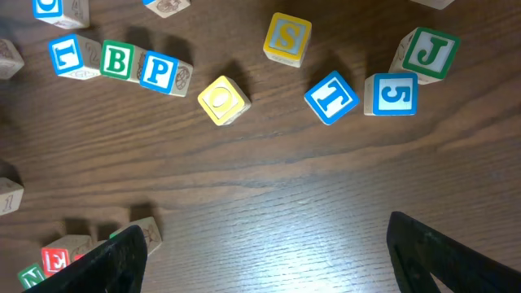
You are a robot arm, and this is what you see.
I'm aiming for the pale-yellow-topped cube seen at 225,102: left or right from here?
Left
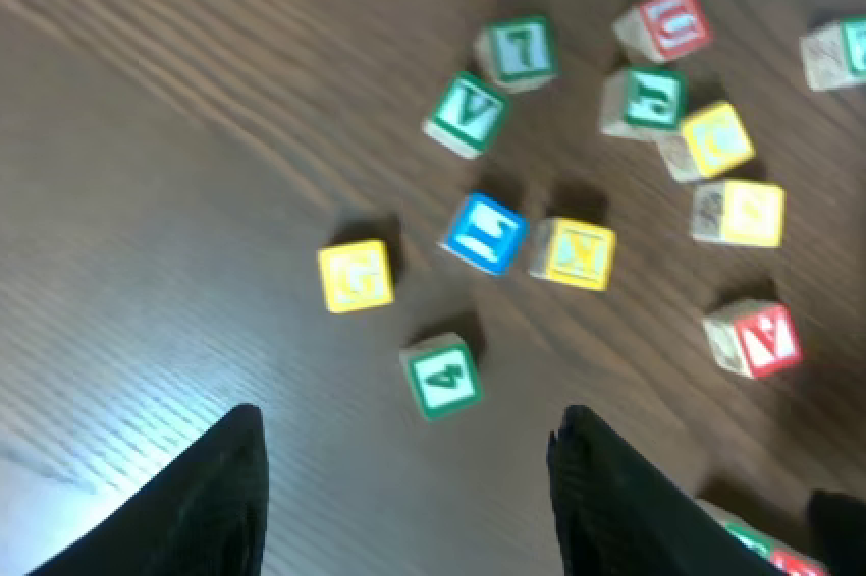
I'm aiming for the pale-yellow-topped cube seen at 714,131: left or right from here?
Right
